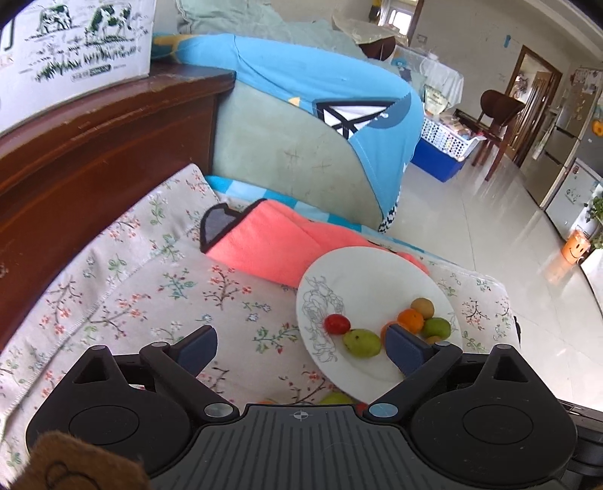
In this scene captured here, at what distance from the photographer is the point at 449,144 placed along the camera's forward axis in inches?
55.75

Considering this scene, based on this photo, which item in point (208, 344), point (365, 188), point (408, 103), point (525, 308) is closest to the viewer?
point (208, 344)

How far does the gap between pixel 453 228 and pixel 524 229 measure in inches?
37.86

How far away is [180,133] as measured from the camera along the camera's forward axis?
334mm

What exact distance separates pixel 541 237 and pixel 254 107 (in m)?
2.27

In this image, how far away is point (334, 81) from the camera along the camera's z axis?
1.067 ft

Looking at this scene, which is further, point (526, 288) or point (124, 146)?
point (526, 288)

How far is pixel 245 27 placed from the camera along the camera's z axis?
0.56m

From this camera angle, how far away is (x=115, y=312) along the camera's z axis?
0.23 m

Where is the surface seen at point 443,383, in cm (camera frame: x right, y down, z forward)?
(4.4, 3.8, 7.3)

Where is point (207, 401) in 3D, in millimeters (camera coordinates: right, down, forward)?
(-25, 36, 63)

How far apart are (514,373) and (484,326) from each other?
0.34 meters

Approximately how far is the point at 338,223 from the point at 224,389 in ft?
1.00

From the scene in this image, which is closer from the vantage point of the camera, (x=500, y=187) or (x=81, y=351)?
(x=81, y=351)

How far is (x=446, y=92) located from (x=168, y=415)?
2525 mm

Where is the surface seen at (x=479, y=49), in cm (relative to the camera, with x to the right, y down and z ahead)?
(264.2, -315.5, 265.5)

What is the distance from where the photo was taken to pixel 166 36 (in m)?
0.36

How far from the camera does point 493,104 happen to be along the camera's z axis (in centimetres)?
186.7

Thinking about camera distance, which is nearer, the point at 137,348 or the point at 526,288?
the point at 137,348

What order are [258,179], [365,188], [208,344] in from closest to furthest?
[208,344] < [365,188] < [258,179]

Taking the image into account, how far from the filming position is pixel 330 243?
347 millimetres

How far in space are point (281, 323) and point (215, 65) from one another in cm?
40.6

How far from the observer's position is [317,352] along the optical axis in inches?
9.53
